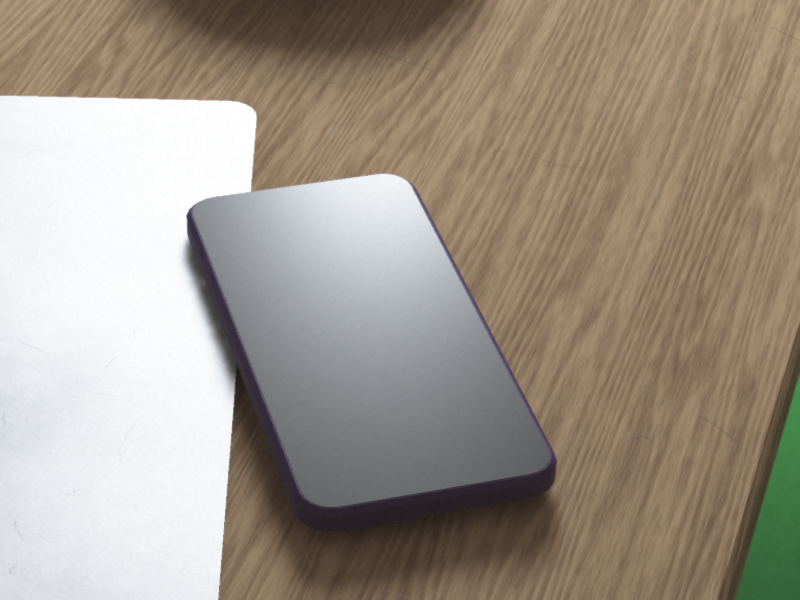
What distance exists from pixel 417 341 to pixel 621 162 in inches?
5.14

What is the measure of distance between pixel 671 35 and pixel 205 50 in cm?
16.3

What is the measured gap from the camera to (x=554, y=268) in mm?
748

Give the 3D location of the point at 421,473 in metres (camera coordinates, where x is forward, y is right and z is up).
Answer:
(0.653, 0.006, -0.046)

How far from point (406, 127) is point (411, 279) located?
3.93 inches

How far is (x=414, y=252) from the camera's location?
0.73 meters

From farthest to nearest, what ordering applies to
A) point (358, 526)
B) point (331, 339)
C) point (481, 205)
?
point (481, 205), point (331, 339), point (358, 526)

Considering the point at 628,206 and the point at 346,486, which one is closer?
the point at 346,486

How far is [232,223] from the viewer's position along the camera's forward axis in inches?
29.24

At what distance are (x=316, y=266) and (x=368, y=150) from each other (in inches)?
3.22

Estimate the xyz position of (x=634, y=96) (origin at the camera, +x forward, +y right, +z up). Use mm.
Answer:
(829, 79, 69)

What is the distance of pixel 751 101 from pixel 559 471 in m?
0.21

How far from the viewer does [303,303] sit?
2.335 ft

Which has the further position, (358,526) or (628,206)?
(628,206)

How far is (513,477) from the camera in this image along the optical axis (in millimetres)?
653

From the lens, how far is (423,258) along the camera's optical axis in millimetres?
731

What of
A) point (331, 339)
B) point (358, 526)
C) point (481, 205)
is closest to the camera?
point (358, 526)

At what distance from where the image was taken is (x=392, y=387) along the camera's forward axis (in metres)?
0.68

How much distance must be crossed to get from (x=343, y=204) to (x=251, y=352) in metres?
0.08

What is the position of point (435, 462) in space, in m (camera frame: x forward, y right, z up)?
(0.657, 0.009, -0.043)

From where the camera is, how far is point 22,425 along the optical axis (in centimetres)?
67.7

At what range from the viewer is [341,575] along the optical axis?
2.089ft

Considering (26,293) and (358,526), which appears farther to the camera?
(26,293)
